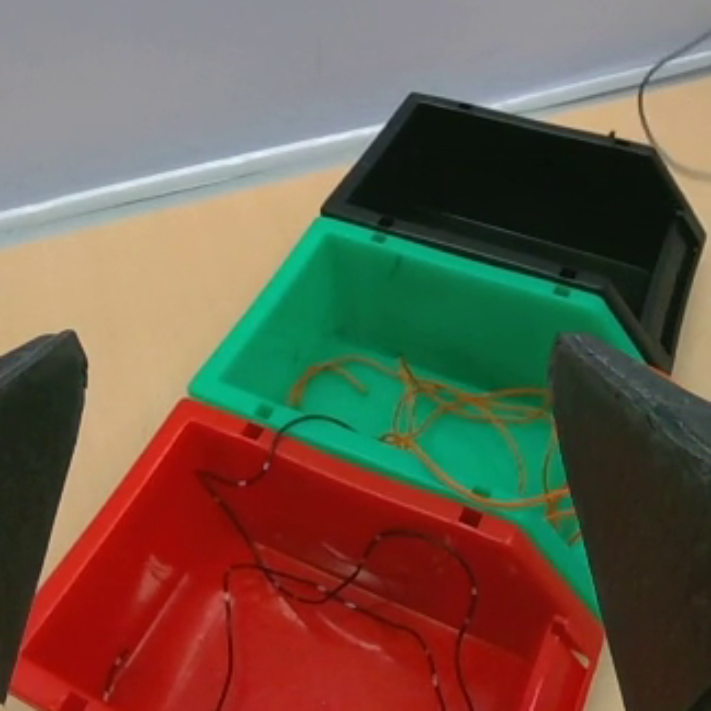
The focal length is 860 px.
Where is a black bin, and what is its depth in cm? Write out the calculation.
Pixel: (578, 209)
Edges: (379, 132), (693, 274)
Size in the image = sqrt((693 - 379)^2 + (274 - 132)^2) = 345 px
Physical size ≈ 17.8 cm
Depth = focal length * physical size / size in the image = 860 * 17.8 / 345 = 44.4 cm
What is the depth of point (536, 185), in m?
0.48
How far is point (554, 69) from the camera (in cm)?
64.5
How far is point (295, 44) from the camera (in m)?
0.55
